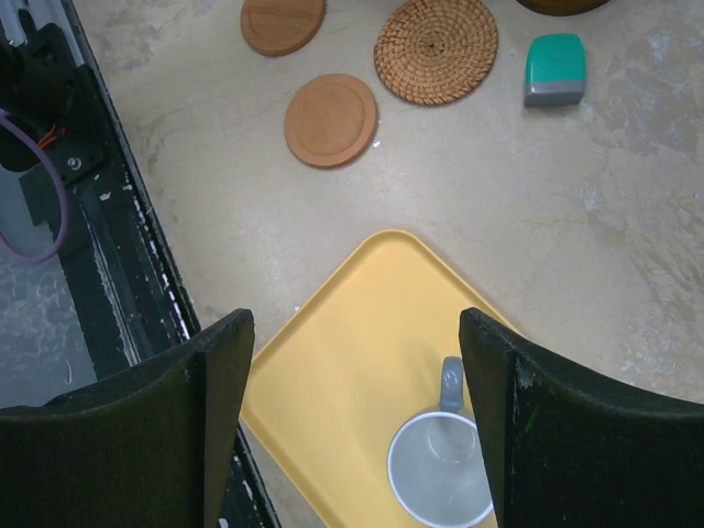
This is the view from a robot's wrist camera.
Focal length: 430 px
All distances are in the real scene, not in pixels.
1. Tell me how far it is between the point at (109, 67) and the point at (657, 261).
57.8 cm
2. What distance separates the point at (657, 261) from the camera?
32.0 cm
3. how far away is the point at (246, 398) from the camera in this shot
39.2 cm
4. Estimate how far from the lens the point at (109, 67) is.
48.5 cm
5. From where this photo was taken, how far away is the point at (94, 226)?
45.7 cm
